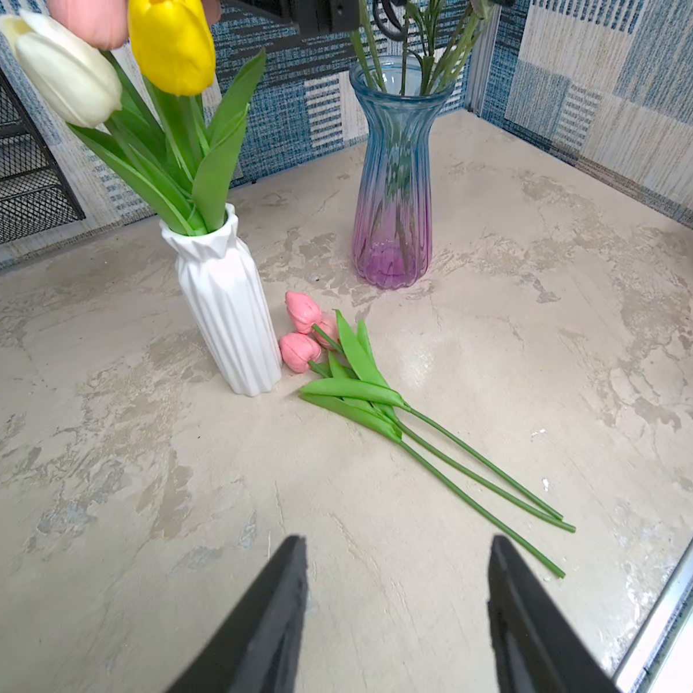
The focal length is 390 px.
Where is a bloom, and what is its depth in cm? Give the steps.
Location: (74, 78)
Endpoints: (33, 83), (85, 42)
Size in the image = sqrt((85 - 33)**2 + (83 - 42)**2) = 66 px
Actual size ~ 2.7 cm
Distance from the camera = focal length * actual size / size in the image = 390 * 2.7 / 66 = 16.0 cm
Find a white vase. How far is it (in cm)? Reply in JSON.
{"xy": [216, 268], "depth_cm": 28.4}
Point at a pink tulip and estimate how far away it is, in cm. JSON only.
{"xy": [301, 350], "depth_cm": 40.3}
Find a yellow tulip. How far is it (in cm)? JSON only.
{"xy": [170, 32], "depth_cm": 15.1}
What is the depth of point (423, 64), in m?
0.382
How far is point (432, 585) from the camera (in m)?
0.306
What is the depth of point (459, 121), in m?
0.834
